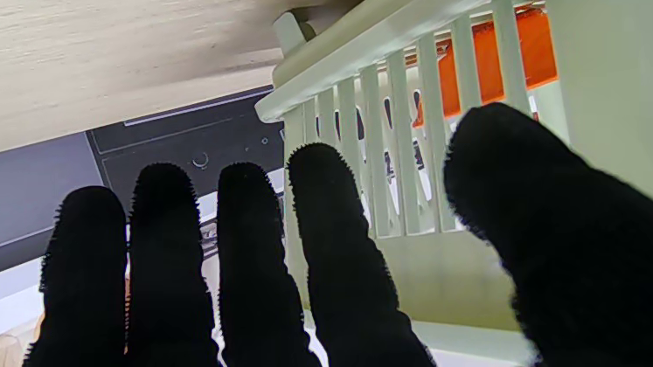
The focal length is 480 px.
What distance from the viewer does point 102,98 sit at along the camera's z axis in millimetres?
353

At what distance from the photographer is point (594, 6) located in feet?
0.579

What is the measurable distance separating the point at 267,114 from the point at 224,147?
0.276m

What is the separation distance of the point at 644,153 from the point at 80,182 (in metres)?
0.463

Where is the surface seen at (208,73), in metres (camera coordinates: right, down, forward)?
(-0.101, -0.094, 0.396)

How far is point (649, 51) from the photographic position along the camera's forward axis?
167mm

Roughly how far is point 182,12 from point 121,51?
0.168 feet

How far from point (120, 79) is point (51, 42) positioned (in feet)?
0.328

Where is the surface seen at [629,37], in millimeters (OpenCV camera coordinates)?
(97, -48, 170)

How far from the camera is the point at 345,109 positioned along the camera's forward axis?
268mm

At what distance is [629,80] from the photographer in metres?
0.169

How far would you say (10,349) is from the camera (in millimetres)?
394

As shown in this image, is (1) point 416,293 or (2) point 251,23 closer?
(1) point 416,293

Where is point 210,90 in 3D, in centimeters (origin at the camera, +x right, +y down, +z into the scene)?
(-11.4, -9.1, 45.3)

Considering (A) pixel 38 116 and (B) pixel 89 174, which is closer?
(A) pixel 38 116

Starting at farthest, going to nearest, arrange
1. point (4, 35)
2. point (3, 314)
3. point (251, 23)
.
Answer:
point (3, 314), point (251, 23), point (4, 35)

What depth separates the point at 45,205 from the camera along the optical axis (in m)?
0.443

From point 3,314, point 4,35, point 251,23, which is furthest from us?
point 3,314

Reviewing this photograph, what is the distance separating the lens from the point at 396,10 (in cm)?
22.2

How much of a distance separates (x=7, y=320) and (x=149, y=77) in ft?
0.902

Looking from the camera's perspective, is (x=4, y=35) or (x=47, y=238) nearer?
(x=4, y=35)

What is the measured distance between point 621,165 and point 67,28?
0.240 meters

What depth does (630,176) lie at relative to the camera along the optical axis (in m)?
0.168
